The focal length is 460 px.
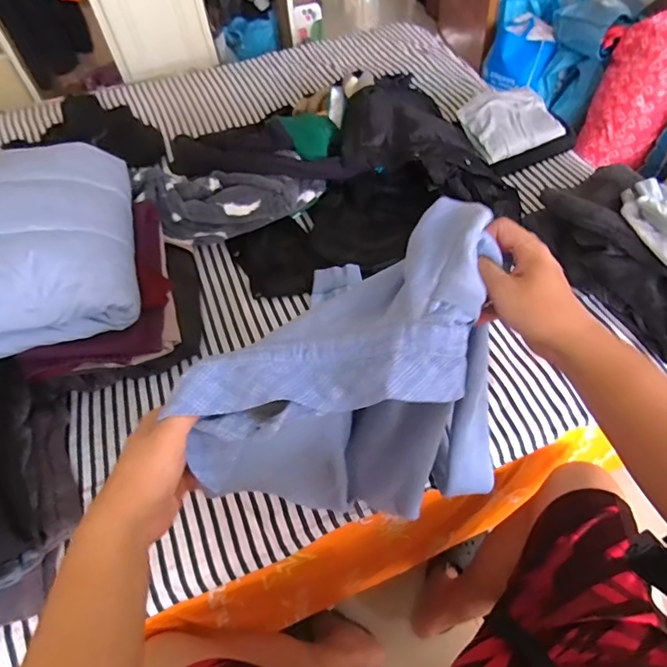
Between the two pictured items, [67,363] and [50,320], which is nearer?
[50,320]

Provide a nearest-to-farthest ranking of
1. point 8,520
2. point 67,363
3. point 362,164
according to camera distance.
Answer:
1. point 8,520
2. point 67,363
3. point 362,164

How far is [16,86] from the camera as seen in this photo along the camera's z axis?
1.949 m

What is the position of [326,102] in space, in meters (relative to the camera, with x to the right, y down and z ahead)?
(-0.013, -0.557, 1.163)

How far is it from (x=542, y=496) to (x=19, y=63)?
231.8cm

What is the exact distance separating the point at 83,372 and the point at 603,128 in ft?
6.029

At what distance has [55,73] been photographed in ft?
6.914

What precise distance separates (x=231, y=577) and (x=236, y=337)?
0.415 metres

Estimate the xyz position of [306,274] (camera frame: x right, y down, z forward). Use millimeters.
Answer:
(-49, -112, 912)

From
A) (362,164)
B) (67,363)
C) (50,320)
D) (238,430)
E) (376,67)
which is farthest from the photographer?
(376,67)

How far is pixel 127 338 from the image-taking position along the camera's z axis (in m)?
0.741

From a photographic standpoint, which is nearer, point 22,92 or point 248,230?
point 248,230

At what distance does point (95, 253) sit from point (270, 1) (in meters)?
1.956

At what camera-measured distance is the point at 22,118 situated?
4.785ft

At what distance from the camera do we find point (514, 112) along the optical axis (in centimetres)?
108.6

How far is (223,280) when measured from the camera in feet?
3.155

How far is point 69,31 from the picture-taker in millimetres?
2118

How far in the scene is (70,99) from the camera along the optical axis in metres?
1.259

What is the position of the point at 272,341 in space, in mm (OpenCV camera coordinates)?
(-53, 8, 406)

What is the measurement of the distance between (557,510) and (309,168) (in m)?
0.795

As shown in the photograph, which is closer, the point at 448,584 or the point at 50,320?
the point at 50,320

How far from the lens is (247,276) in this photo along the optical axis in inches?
37.84

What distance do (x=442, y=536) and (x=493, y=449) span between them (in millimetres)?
208
